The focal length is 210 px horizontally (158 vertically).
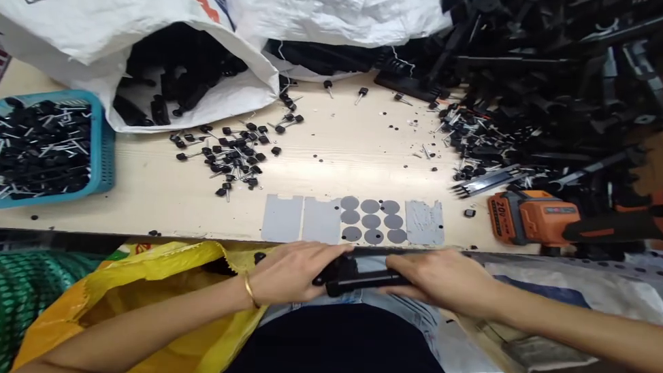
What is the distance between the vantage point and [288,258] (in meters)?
0.232

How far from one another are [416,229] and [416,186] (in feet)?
0.331

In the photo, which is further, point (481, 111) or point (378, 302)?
point (481, 111)

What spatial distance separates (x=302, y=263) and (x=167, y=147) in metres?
0.379

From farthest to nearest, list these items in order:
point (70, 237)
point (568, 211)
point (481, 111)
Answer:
point (70, 237), point (481, 111), point (568, 211)

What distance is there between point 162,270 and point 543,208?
1.975ft

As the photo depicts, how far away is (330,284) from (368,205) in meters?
0.196

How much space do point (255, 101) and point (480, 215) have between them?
0.490 meters

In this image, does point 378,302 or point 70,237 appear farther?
point 70,237

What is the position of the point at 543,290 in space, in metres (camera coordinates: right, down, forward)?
(0.548, 0.357, 0.578)

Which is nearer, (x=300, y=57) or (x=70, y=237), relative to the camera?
(x=300, y=57)

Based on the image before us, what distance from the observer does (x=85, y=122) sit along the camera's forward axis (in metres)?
0.334

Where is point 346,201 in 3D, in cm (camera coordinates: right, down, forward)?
(2.7, 3.8, 38.6)

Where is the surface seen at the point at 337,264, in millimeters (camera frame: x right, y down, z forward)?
(6, 122, 248)

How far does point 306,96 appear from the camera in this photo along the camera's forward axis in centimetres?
43.1

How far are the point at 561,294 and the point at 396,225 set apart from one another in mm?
537

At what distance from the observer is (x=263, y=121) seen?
409 mm

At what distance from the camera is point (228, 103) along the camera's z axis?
1.257ft

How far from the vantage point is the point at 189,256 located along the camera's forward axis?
0.358 meters

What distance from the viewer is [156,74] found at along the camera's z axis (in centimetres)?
40.6

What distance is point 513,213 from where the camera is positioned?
35.7cm

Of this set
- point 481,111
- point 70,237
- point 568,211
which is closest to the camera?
point 568,211

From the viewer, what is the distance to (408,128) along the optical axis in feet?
1.402
